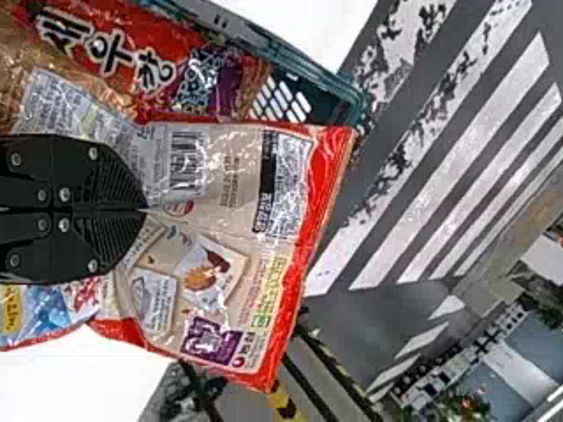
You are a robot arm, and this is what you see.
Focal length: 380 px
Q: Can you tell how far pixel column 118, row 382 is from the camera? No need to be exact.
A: 62 cm
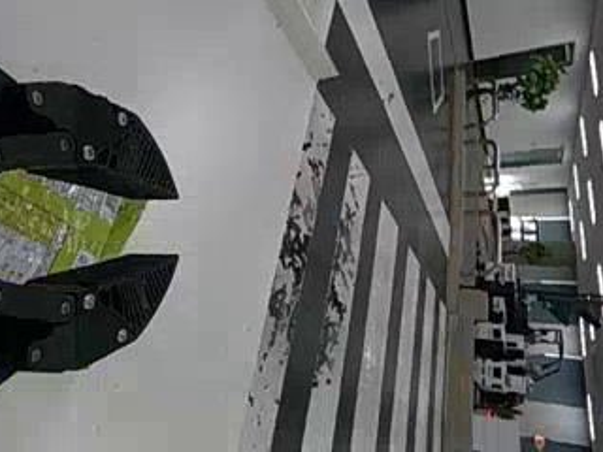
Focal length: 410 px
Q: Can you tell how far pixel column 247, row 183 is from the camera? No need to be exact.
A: 56 cm
